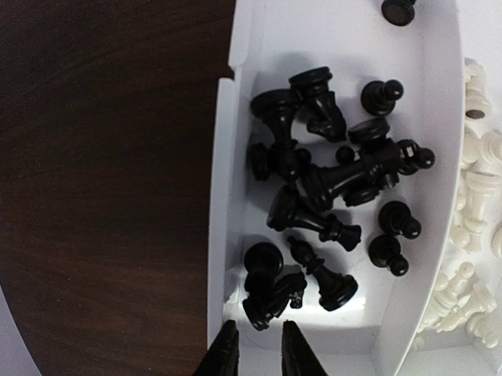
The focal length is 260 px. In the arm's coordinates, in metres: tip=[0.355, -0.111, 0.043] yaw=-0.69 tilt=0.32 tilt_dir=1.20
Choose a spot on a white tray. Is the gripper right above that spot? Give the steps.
White tray: pixel (283, 38)
Where the gripper would land: (264, 312)
Offset right in the picture ≈ 0.007 m
Offset up in the picture ≈ 0.120 m
Picture right, in the arm's axes = (cos(yaw), sin(yaw)) = (cos(-0.69), sin(-0.69)) = (0.771, -0.637)
Picture up, in the arm's axes = (-sin(yaw), cos(yaw)) = (0.637, 0.771)
Move = offset right × picture right + offset up × picture up = 0.007 × (0.771, -0.637) + 0.120 × (0.637, 0.771) = (0.082, 0.088) m
Goal = tip + move = (0.355, -0.111) + (0.082, 0.088) = (0.437, -0.023) m
Length of the move = √(0.082² + 0.088²) = 0.120 m
Lined up (within 0.02 m)? 0.120 ≥ 0.02, so no
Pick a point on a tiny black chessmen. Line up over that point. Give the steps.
Tiny black chessmen: pixel (379, 95)
Where the gripper would land: (264, 312)
Offset right in the picture ≈ 0.045 m
Offset up in the picture ≈ 0.092 m
Picture right, in the arm's axes = (cos(yaw), sin(yaw)) = (cos(-0.69), sin(-0.69)) = (0.771, -0.637)
Picture up, in the arm's axes = (-sin(yaw), cos(yaw)) = (0.637, 0.771)
Move = offset right × picture right + offset up × picture up = 0.045 × (0.771, -0.637) + 0.092 × (0.637, 0.771) = (0.093, 0.042) m
Goal = tip + move = (0.355, -0.111) + (0.093, 0.042) = (0.448, -0.069) m
Length of the move = √(0.093² + 0.042²) = 0.102 m
Lined up before moving (within 0.02 m)? 0.102 ≥ 0.02, so no
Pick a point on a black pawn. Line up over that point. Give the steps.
Black pawn: pixel (384, 251)
Where the gripper would land: (264, 312)
Offset right in the picture ≈ 0.052 m
Offset up in the picture ≈ 0.027 m
Picture right, in the arm's axes = (cos(yaw), sin(yaw)) = (cos(-0.69), sin(-0.69)) = (0.771, -0.637)
Picture up, in the arm's axes = (-sin(yaw), cos(yaw)) = (0.637, 0.771)
Move = offset right × picture right + offset up × picture up = 0.052 × (0.771, -0.637) + 0.027 × (0.637, 0.771) = (0.057, -0.012) m
Goal = tip + move = (0.355, -0.111) + (0.057, -0.012) = (0.412, -0.123) m
Length of the move = √(0.057² + (-0.012)²) = 0.058 m
Lined up before moving (within 0.02 m)? 0.058 ≥ 0.02, so no
